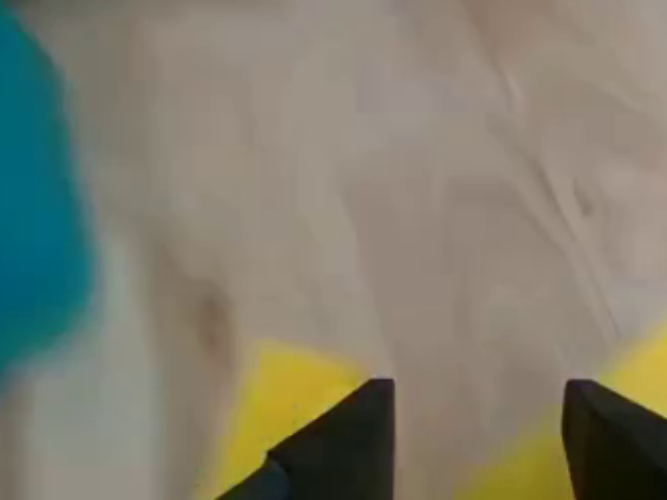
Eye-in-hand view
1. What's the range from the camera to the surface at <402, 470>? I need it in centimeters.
13.5 centimeters
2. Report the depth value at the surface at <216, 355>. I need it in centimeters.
16.4 centimeters
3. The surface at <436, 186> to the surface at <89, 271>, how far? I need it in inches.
3.8 inches
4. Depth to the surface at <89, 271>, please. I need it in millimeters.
187 millimeters
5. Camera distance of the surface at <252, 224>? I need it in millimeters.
177 millimeters
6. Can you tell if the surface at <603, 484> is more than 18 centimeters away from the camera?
no
